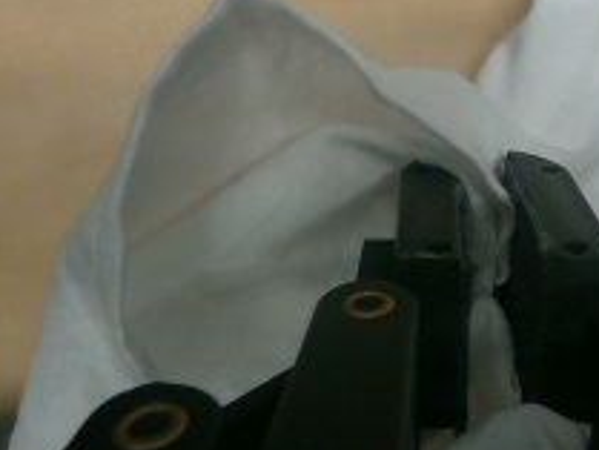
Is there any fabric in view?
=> Yes, there is.
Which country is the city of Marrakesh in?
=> Marrakesh is in Morocco.
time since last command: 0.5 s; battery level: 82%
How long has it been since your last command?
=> It has been 0.5 s since my last command.
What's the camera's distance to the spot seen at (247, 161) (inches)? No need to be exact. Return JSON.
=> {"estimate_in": 4}
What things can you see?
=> Pale cloth, black gripper jaws, a tan surface.
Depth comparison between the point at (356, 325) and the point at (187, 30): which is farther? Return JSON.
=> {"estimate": "point at (187, 30)"}
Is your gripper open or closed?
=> Nearly closed, pinching some material.
